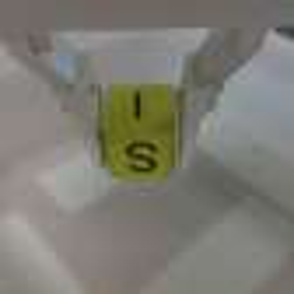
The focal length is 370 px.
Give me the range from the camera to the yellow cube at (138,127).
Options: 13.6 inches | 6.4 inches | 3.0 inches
6.4 inches
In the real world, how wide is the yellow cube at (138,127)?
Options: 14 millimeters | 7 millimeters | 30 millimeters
30 millimeters
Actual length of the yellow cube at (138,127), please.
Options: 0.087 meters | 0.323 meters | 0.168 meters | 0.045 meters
0.045 meters
